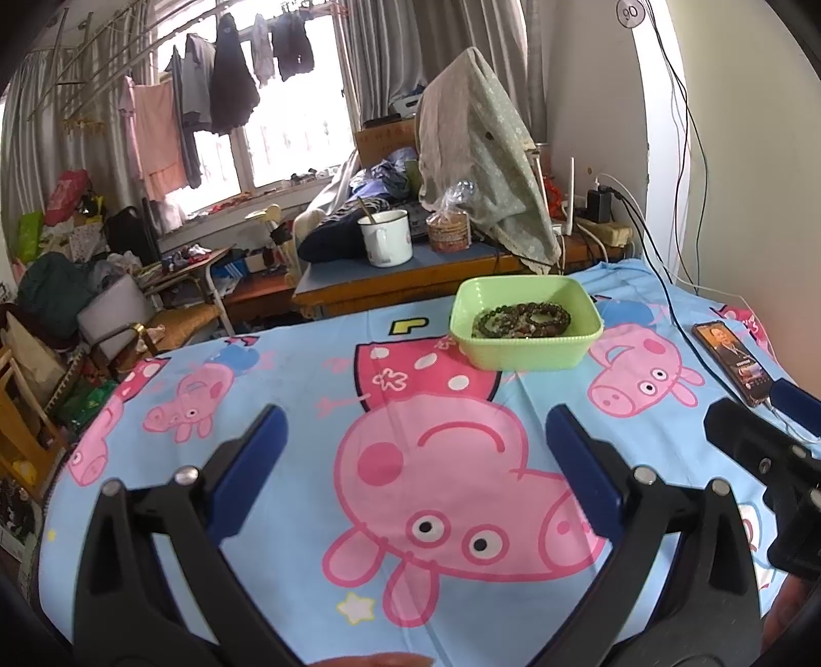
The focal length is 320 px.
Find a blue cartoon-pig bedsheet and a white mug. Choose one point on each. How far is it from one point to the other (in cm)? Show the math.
Blue cartoon-pig bedsheet: pixel (417, 517), depth ≈ 21.5 cm
White mug: pixel (389, 246), depth ≈ 54.0 cm
Difference in the image plane ≈ 29.1 cm
Depth difference = 54.0 - 21.5 = 32.5 cm
Straight-line distance = √(difference in the image plane² + depth difference²) = √(29.1² + 32.5²) = 43.6 cm
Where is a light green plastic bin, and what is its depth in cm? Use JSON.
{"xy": [477, 295], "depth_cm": 44.9}
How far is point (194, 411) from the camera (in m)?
0.344
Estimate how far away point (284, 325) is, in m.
1.645
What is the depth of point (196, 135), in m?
1.200
